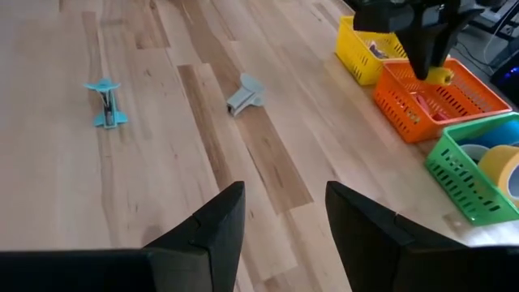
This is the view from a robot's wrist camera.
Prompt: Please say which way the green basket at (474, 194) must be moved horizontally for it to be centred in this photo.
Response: left

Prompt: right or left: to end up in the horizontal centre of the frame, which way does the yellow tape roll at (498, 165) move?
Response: left

